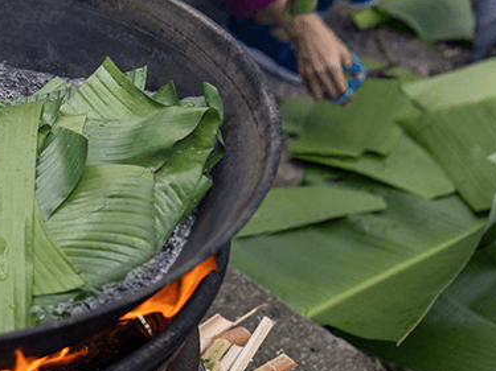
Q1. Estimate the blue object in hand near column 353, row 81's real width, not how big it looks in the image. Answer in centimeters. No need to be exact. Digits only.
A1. 4

